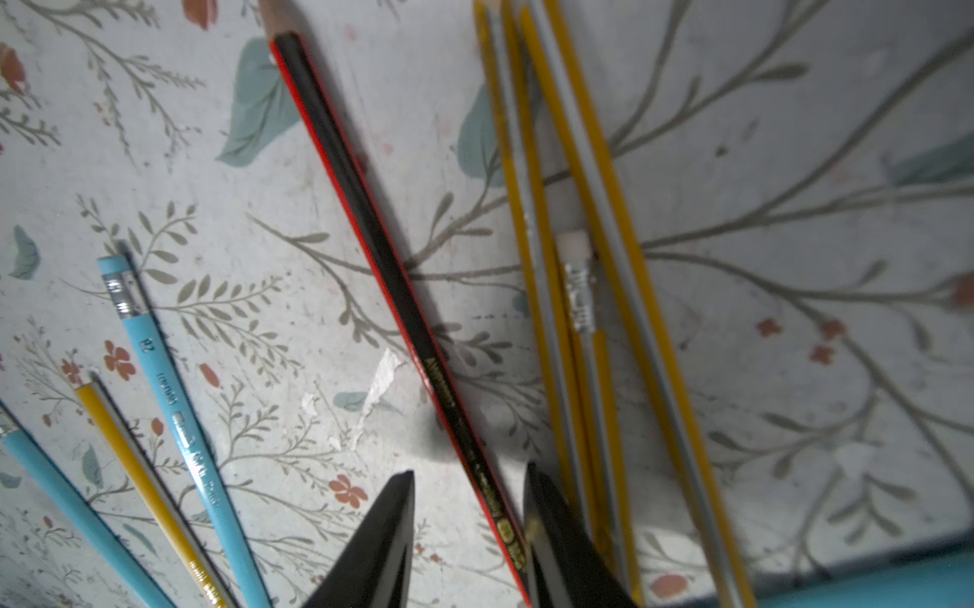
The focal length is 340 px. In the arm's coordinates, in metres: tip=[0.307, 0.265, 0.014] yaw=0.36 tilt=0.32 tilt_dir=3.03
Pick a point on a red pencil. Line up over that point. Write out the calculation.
Red pencil: pixel (369, 226)
Going straight down, the gripper lands at: (475, 489)
Error right in the image ≈ -0.026 m
Error up in the image ≈ 0.067 m
Image right, in the arm's axes = (cos(yaw), sin(yaw)) = (cos(0.36), sin(0.36)) = (0.936, 0.352)
Image up, in the arm's axes = (-sin(yaw), cos(yaw)) = (-0.352, 0.936)
Move = error right × image right + error up × image up = -0.026 × (0.936, 0.352) + 0.067 × (-0.352, 0.936) = (-0.048, 0.054) m
New position = tip + move = (0.307, 0.265) + (-0.048, 0.054) = (0.259, 0.319) m
Length of the move = √((-0.048)² + 0.054²) = 0.072 m
Lined up before moving (within 0.02 m)? 0.072 ≥ 0.02, so no
